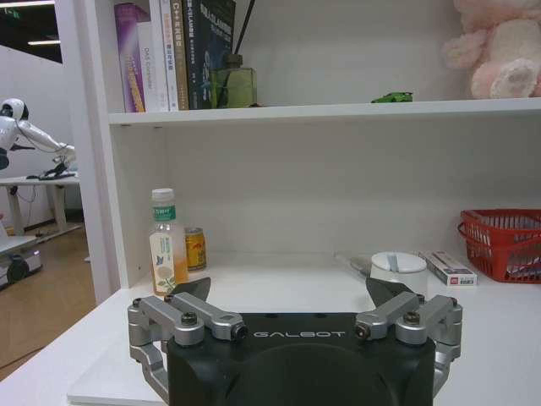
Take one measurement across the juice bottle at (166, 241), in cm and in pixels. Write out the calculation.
True size ≈ 6.3 cm
Opposite edges: (150, 242), (184, 240)
Size in pixels = √((184 − 150)² + (242 − 240)²) = 34 px
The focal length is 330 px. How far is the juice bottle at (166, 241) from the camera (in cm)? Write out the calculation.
Depth = focal length × true size / size in pixels = 330 × 6.3 / 34 = 61.1 cm
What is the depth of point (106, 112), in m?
0.61
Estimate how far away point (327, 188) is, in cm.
82.4
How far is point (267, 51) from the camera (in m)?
0.78
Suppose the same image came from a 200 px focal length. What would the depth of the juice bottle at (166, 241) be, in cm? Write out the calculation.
Depth = focal length × true size / size in pixels = 200 × 6.3 / 34 = 37.1 cm
